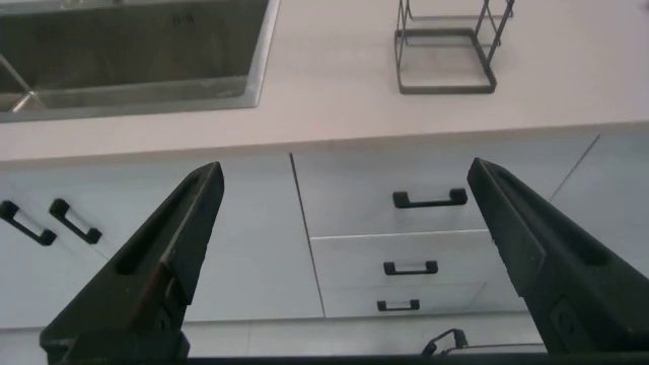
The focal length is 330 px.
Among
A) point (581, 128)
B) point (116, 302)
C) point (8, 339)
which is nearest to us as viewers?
point (116, 302)

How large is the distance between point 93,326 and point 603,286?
10.7cm

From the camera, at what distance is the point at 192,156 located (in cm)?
36.5

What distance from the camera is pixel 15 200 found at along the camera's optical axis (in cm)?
43.5

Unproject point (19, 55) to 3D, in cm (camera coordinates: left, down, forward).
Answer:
(66.4, -28.9, 71.0)

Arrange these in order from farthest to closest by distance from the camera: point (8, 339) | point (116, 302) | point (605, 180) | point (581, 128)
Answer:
point (8, 339)
point (605, 180)
point (581, 128)
point (116, 302)

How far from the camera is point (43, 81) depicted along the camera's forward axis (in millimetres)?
746

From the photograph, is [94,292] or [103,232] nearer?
[94,292]

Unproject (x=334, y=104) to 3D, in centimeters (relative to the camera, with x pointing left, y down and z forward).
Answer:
(-1.1, -9.8, 39.2)

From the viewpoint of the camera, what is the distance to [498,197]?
0.106 meters

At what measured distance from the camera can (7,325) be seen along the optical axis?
82.8 cm

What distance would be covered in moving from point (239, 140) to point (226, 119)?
4.3 cm

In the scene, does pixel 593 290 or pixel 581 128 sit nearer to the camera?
pixel 593 290

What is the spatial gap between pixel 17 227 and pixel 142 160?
0.854 ft

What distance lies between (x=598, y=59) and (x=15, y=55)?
42.73 inches

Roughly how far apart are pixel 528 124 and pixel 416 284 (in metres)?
0.456

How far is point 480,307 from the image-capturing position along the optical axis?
0.860 metres

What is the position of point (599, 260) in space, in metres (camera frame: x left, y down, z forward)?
(-0.067, 0.018, 0.080)

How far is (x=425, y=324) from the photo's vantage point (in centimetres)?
96.2

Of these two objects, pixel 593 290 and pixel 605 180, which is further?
pixel 605 180

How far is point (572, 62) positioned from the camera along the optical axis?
1.440 feet

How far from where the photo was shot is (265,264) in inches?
24.03

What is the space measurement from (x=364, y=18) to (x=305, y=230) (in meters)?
0.360
